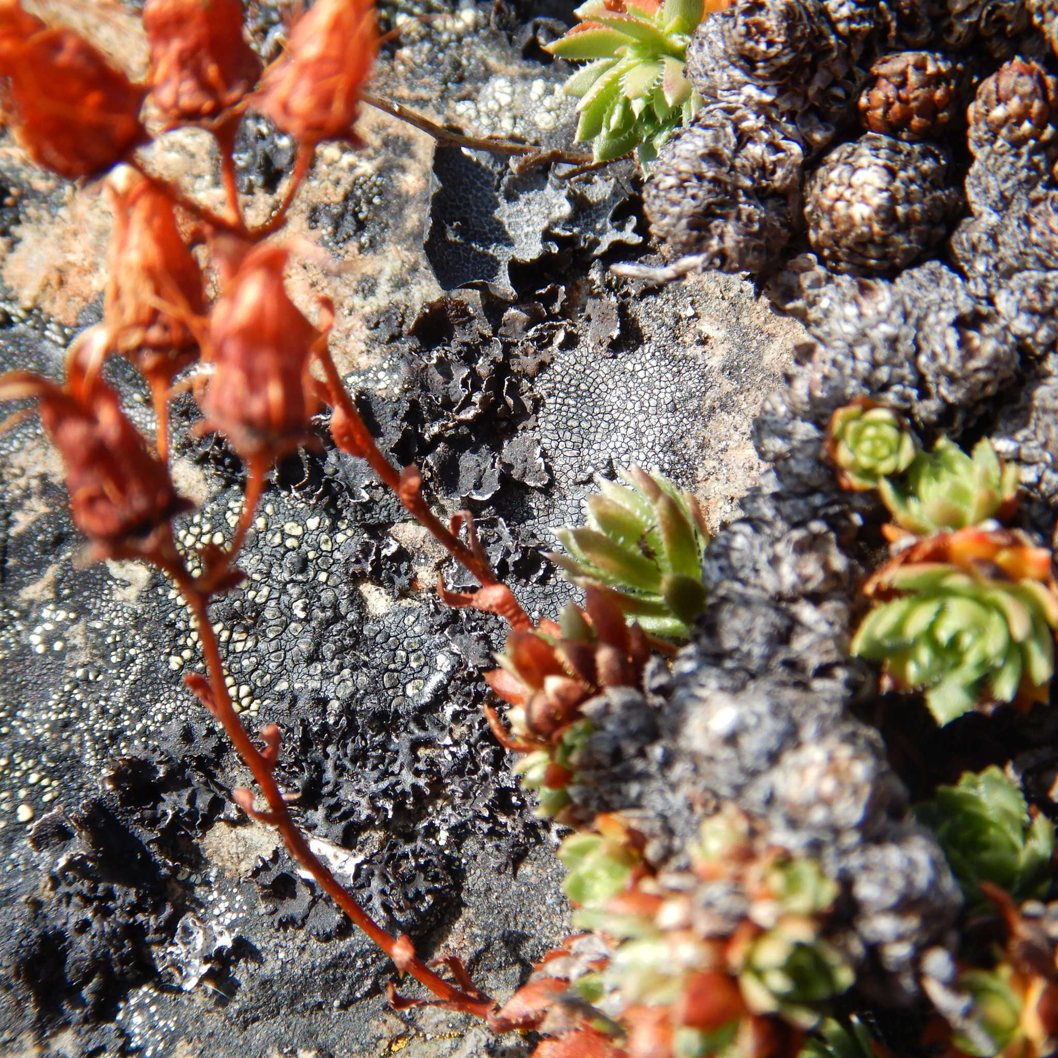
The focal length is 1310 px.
1. Please tell me the depth of the red flower bud at (259, 360) as seen from the camera.
[A] 56 mm
[B] 15 mm
[C] 108 mm
[D] 29 mm
A
2. The spot at pixel (103, 813) is how far from the green succulent rosette at (642, 550)?
[A] 68 mm
[B] 37 mm
B
3. Estimate the true distance between the red flower bud at (259, 360) and the slender red stem at (281, 807).
[A] 12 mm
[B] 26 mm
[C] 6 mm
B
4. Need depth of the brown cone-like bud at (877, 204) from the camera.
[A] 18 mm
[B] 71 mm
[C] 35 mm
B
5. Straight-line distance, the serrated green leaf at (589, 42) to the brown cone-like bud at (877, 204)?
[A] 3 mm
[B] 27 mm
[C] 6 mm
[D] 13 mm
B
